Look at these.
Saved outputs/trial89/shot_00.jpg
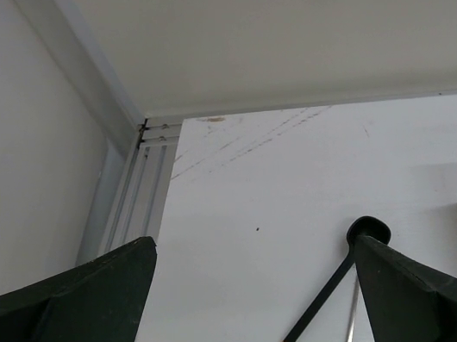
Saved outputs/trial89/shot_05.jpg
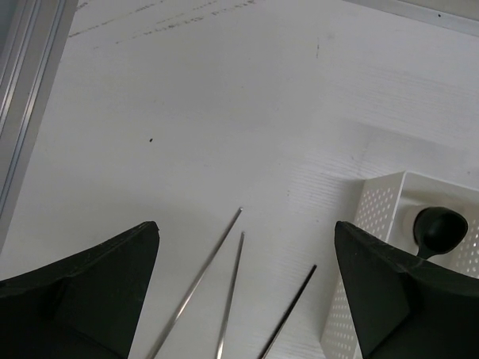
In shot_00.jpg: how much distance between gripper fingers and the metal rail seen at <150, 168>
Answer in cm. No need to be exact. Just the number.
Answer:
44
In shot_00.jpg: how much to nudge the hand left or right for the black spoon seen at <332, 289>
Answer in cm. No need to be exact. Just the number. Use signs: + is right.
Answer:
8
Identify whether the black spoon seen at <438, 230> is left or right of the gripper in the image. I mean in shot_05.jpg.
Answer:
right
